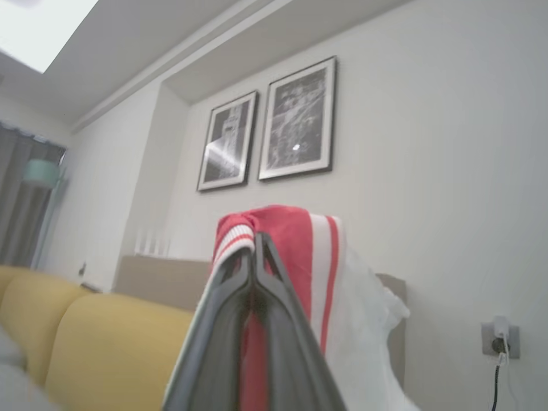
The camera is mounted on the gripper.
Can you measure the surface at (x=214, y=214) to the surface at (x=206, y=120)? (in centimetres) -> 74.1
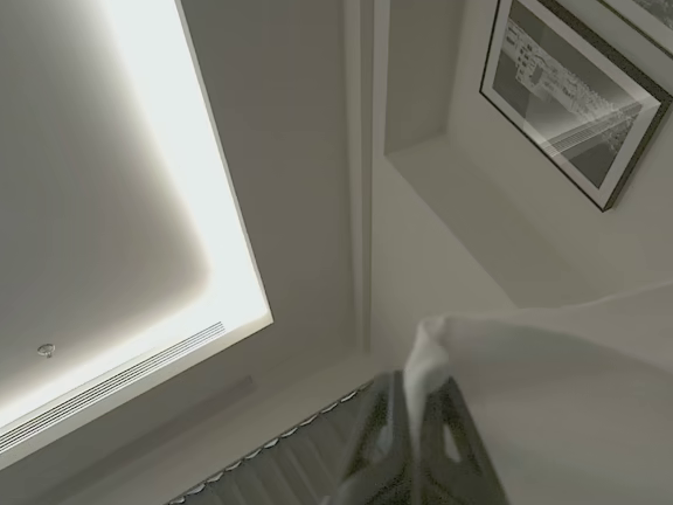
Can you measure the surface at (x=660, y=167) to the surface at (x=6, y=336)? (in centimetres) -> 239.9
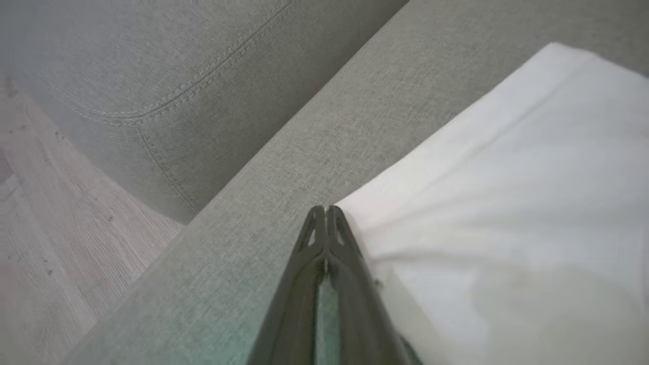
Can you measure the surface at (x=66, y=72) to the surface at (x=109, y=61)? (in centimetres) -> 3.5
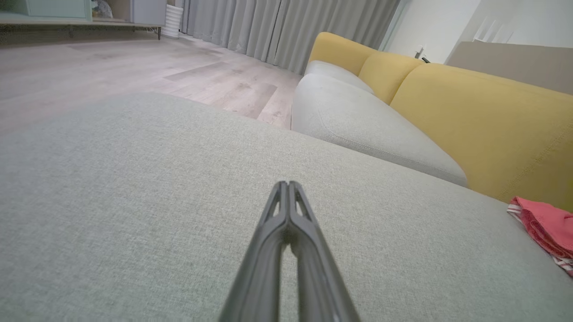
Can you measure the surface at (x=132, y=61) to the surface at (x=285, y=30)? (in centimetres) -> 225.5
